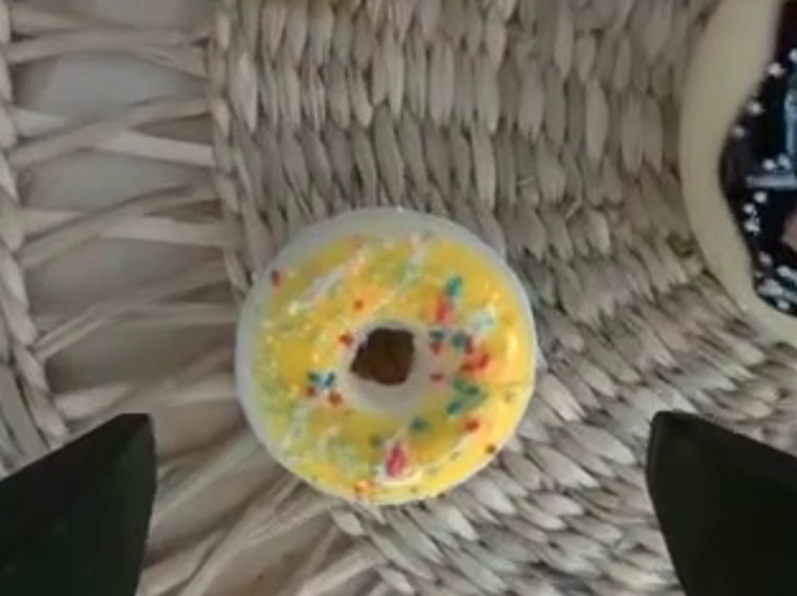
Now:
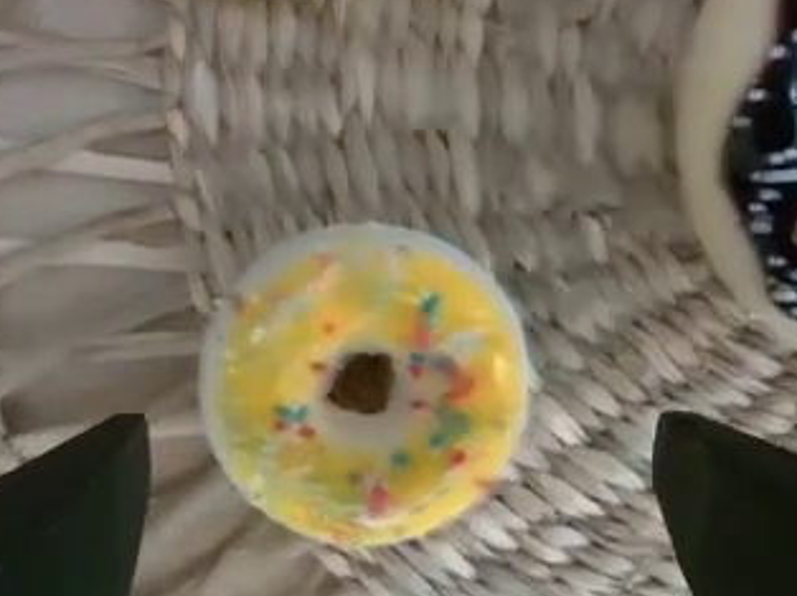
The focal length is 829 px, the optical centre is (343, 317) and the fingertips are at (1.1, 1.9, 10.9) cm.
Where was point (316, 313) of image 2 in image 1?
[347, 289]
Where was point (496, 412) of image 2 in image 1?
[506, 385]
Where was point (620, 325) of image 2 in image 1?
[620, 311]
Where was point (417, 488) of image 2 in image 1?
[433, 451]
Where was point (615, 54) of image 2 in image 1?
[625, 62]
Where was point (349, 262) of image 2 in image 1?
[379, 243]
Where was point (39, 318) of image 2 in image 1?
[85, 286]
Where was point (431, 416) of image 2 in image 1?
[448, 387]
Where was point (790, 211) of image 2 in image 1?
[779, 213]
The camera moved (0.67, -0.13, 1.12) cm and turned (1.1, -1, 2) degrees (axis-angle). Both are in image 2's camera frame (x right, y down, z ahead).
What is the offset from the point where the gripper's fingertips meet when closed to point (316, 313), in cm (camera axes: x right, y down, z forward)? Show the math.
Same point in image 1: (347, 289)
Lens distortion: small
With the camera's turn undone = (347, 289) rotated by (-1.1, 1, -2) degrees = (361, 305)
Parallax in x = 361 - 316 = 45 px
Pixels from centre = 361 - 343 = 18 px
Depth = (focal length × move right - pixels from centre × move ahead) / parallax = (829 × 0.67 - 18 × 1.12) / 45 = (555.43 - 20.16) / 45 = 535.27 / 45 = 11.9 cm
Right of the camera = (x - centre x) × depth / focal length = (316 - 343) × 11.9 / 829 = -0.4 cm
Down from the camera = (y - centre y) × depth / focal length = (313 - 317) × 11.9 / 829 = -0.1 cm
Offset = (right, down, depth) - fingertips = (-0.4, -0.1, 11.9) - (1.1, 1.9, 10.9) = (-1.5, -2.0, 1.0) cm
Would closing now pinch that exact spot? no
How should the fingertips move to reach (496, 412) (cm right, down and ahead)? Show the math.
Same point in image 1: (506, 385)
Lens distortion: small
With the camera's turn undone = (506, 385) rotated by (-1.1, 1, -2) degrees = (524, 395)
Parallax in x = 524 - 496 = 28 px
Pixels from centre = 524 - 343 = 181 px
Depth = (focal length × move right - pixels from centre × move ahead) / parallax = (829 × 0.67 - 181 × 1.12) / 28 = (555.43 - 202.72) / 28 = 352.71 / 28 = 12.6 cm
Right of the camera = (x - centre x) × depth / focal length = (496 - 343) × 12.6 / 829 = 2.3 cm
Down from the camera = (y - centre y) × depth / focal length = (412 - 317) × 12.6 / 829 = 1.4 cm
Offset = (right, down, depth) - fingertips = (2.3, 1.4, 12.6) - (1.1, 1.9, 10.9) = (1.2, -0.5, 1.7) cm
Would closing now pinch that exact spot? no
